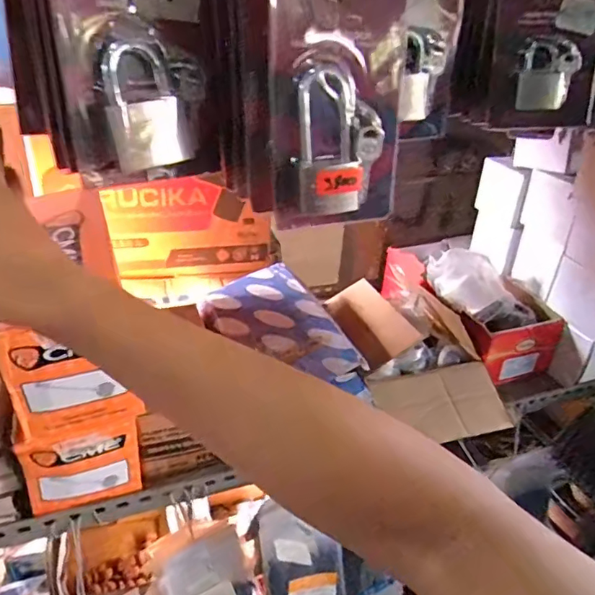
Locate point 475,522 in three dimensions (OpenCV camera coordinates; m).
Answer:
(0.085, 0.108, 0.241)

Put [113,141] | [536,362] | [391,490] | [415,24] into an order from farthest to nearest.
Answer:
[536,362]
[415,24]
[113,141]
[391,490]

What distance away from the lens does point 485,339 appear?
783mm

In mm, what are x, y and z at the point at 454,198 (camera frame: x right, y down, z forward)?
(322, -202, 1021)

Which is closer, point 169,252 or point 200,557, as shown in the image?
point 200,557

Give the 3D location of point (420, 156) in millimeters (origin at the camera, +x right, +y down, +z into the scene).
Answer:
(251, -290, 1024)

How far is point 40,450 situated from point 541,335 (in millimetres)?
711

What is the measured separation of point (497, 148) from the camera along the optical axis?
90.5 cm

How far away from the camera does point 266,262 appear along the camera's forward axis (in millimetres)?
1104

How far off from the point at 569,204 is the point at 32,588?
46.34 inches

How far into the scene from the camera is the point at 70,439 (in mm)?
526

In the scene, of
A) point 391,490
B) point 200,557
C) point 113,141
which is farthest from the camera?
point 200,557

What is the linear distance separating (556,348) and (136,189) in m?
0.789

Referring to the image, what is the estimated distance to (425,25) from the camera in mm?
368

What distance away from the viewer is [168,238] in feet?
3.312

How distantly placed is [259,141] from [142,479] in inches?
17.89

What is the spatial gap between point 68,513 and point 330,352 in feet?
1.160

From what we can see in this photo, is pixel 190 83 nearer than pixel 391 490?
No

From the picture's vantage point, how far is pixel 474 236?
1009 millimetres

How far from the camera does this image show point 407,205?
1060 millimetres

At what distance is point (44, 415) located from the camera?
50.3 cm

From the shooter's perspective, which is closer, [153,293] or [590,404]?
[590,404]

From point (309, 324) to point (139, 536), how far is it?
0.640 metres
